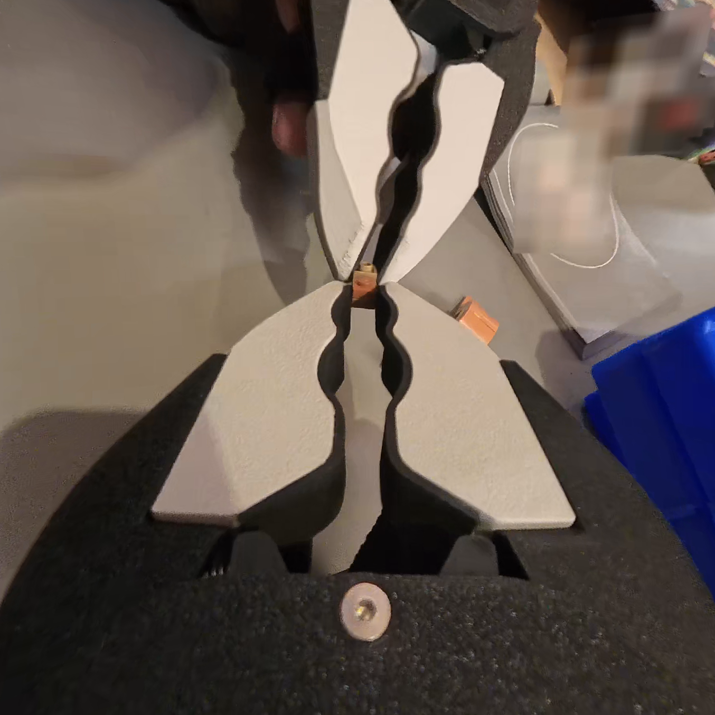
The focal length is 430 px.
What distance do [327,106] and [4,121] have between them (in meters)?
0.148

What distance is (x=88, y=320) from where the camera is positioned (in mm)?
155

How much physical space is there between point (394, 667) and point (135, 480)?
47 millimetres

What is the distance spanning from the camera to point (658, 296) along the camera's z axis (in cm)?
28.7

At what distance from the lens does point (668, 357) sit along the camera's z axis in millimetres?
166

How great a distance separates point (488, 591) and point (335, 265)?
4.16 inches

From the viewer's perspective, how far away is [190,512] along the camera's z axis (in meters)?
0.067

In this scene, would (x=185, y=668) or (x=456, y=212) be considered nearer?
(x=185, y=668)

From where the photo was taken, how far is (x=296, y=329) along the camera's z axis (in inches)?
4.07

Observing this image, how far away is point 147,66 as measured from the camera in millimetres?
209

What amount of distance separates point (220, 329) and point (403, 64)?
0.384ft

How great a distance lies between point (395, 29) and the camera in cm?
12.9

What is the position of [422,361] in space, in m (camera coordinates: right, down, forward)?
(0.015, 0.000, 0.095)

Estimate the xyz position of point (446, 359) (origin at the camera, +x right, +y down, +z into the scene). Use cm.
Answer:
(2.0, 0.0, 9.6)

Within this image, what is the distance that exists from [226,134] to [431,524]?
0.214 m

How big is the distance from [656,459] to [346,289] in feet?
0.475

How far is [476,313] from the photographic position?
188 millimetres

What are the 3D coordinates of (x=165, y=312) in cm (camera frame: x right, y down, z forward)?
(-7.4, -1.9, 16.6)

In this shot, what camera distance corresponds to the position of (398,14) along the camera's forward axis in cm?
13.3
